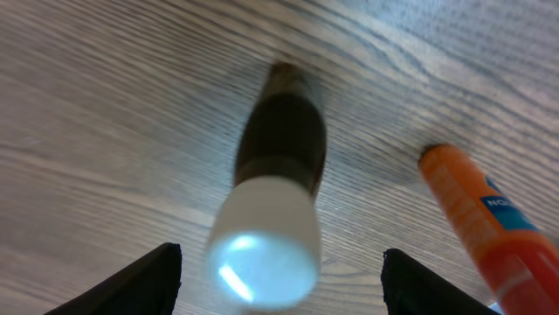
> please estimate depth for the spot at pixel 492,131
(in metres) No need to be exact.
about 0.16 metres
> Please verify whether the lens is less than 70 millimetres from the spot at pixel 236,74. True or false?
false
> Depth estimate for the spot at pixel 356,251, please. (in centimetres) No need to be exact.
about 22 centimetres
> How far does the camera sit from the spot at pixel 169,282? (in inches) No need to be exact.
about 3 inches
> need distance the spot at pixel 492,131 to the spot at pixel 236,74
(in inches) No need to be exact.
about 6 inches
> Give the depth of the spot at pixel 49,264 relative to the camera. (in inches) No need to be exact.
about 10 inches
